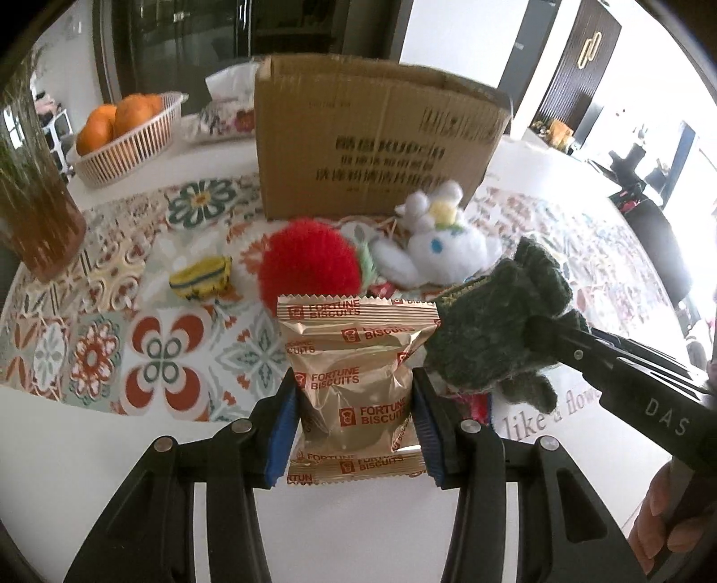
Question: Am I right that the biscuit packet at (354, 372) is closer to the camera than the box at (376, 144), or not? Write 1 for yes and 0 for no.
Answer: 1

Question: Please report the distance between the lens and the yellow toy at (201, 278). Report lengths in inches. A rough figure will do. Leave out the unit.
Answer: 8

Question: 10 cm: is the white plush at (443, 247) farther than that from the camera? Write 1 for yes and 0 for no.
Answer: 1

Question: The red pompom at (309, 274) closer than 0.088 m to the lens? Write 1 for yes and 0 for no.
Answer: 0

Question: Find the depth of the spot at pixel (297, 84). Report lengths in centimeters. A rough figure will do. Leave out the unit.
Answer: 15

